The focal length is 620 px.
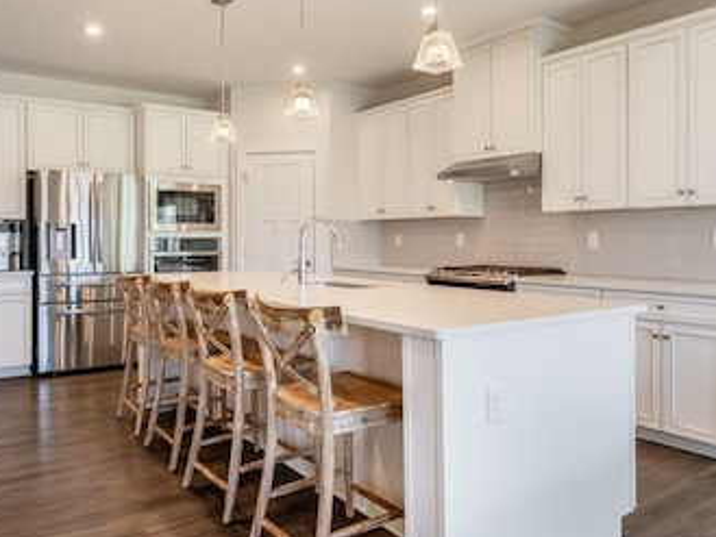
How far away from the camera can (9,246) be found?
203 inches

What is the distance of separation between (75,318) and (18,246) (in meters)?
0.88

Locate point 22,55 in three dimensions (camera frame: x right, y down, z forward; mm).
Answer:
(-2800, -1781, 4767)

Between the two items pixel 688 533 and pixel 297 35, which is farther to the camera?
pixel 297 35

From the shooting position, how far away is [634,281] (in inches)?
150

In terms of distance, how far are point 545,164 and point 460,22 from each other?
1.16m

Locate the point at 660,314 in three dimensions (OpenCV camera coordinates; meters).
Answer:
(1.62, 0.23, 3.55)

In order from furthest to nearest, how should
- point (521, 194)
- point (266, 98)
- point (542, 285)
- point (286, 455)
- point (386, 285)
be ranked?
1. point (266, 98)
2. point (521, 194)
3. point (542, 285)
4. point (386, 285)
5. point (286, 455)

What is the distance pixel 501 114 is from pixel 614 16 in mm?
953

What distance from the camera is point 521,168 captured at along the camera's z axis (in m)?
4.54

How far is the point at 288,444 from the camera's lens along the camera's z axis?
9.92ft

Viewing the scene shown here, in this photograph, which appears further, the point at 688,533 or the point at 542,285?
the point at 542,285

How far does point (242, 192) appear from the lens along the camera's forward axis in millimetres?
5955

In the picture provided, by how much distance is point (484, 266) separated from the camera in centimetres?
510

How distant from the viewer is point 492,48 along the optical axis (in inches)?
181

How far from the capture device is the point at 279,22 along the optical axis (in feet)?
13.9

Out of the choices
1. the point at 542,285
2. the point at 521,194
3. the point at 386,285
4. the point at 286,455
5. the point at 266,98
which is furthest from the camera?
the point at 266,98

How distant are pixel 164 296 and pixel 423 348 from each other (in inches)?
74.8

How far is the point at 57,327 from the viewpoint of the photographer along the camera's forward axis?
502 centimetres

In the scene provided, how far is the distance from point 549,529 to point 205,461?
5.70ft

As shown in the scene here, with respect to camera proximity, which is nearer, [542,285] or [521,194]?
[542,285]

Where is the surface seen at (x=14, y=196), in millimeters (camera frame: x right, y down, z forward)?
(-2981, -625, 5010)

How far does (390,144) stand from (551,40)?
1723 millimetres
